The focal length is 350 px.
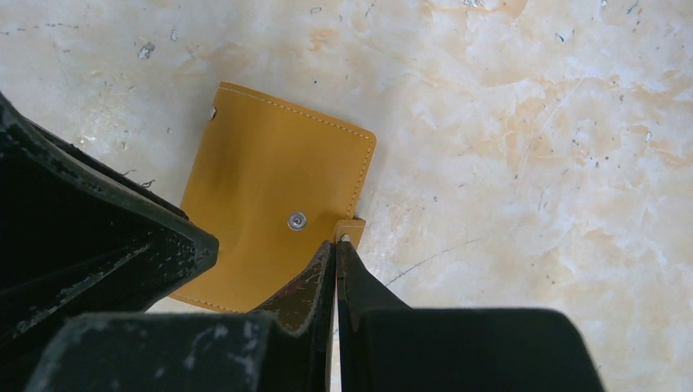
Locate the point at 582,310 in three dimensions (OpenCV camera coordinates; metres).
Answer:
(0.146, 0.070, 0.217)

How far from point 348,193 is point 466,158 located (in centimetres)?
7.3

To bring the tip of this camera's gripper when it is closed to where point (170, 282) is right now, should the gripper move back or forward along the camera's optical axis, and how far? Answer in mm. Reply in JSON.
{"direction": "back", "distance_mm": 36}

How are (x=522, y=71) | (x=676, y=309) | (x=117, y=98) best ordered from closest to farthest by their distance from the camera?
1. (x=117, y=98)
2. (x=522, y=71)
3. (x=676, y=309)

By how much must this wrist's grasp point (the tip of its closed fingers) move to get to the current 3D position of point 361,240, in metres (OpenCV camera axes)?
(0.012, 0.002, 0.043)

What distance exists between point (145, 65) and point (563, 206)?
0.24 metres

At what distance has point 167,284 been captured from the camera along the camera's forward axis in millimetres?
112

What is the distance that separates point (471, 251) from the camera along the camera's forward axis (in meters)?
0.20

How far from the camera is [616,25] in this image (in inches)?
8.22

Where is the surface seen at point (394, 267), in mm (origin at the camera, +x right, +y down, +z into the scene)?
(26, 38, 196)

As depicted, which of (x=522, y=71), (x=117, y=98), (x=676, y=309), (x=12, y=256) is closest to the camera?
(x=12, y=256)

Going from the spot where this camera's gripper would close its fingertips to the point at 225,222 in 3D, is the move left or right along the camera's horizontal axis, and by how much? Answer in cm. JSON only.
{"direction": "left", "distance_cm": 5.4}

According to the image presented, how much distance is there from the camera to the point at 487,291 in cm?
20.6

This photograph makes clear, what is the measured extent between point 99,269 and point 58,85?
12.9cm

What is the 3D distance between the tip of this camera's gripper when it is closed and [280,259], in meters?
0.04

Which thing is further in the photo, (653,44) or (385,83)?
(653,44)

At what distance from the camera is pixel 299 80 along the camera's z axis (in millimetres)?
182

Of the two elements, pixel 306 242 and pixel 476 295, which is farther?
pixel 476 295

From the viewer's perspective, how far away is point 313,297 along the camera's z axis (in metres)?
0.09

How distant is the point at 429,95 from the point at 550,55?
0.08 metres

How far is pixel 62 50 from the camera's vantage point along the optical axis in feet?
0.54

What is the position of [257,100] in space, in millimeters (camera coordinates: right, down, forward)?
(-43, -48, 172)

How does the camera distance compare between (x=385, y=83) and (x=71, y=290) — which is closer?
(x=71, y=290)

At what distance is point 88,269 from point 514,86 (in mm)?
213

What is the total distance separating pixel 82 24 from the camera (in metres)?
0.17

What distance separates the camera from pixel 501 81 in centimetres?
19.9

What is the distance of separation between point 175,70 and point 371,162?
0.355 feet
